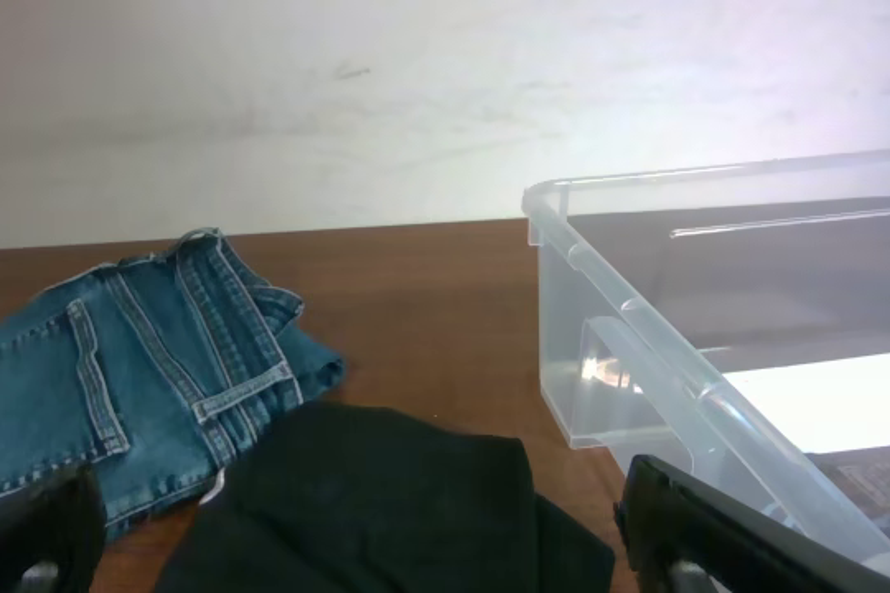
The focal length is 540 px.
Input: What planar nudge makes the fingers point straight at the black garment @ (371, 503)? Use meters. Just the number. Count right and down as positive.
Output: [0.002, 0.125]
Input: How far do the arm's fingertips sit from the denim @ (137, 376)? Use meters. Just the number.
Output: 0.278
Input: What's the approach distance from the fingertips to the black garment? Use meters. Just the number.
Output: 0.112
